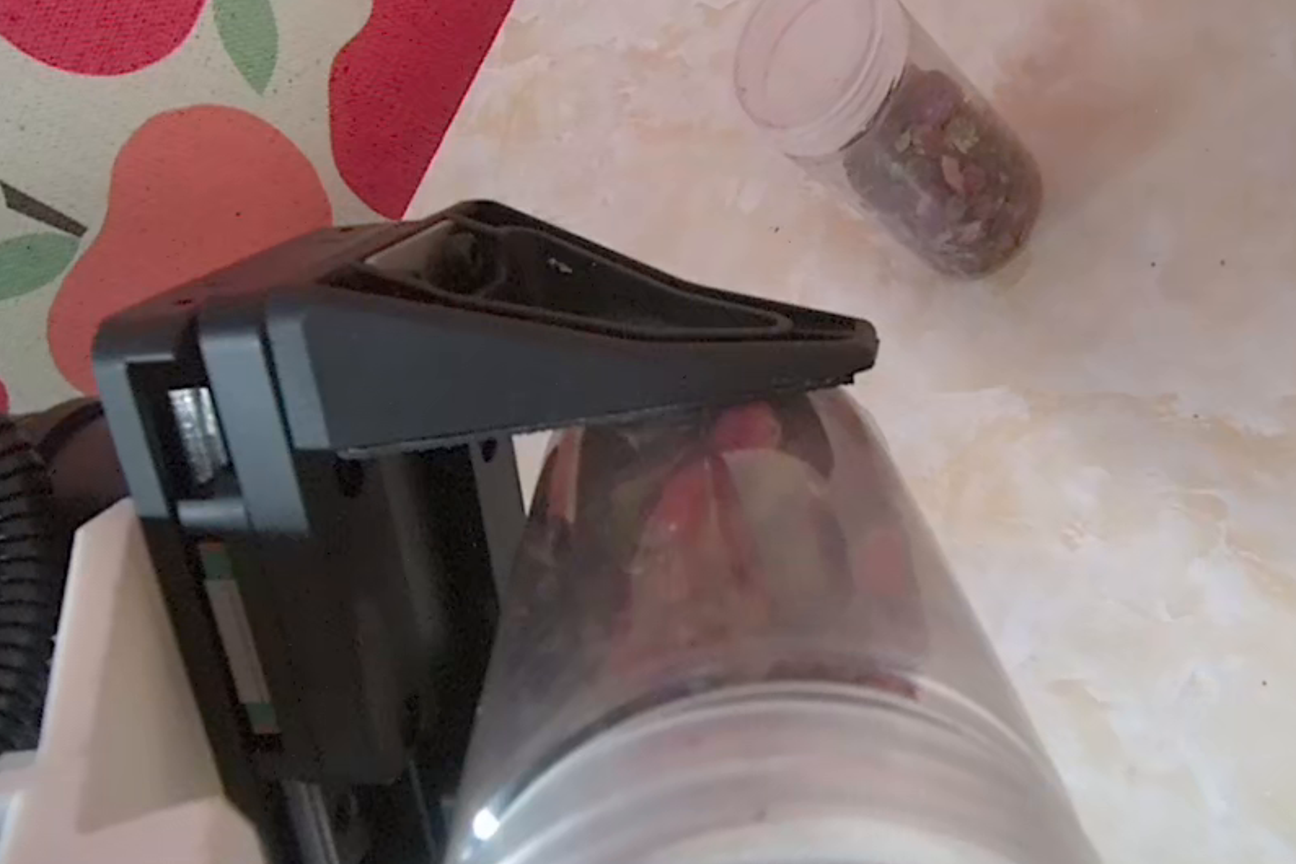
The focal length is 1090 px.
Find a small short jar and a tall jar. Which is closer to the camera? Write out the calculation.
Small short jar: pixel (859, 98), depth ≈ 31.8 cm
Tall jar: pixel (719, 763), depth ≈ 8.8 cm
Depths: 8.8 < 31.8
Answer: tall jar
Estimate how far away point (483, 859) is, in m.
0.090
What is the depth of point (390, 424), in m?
0.145
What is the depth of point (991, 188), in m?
0.378
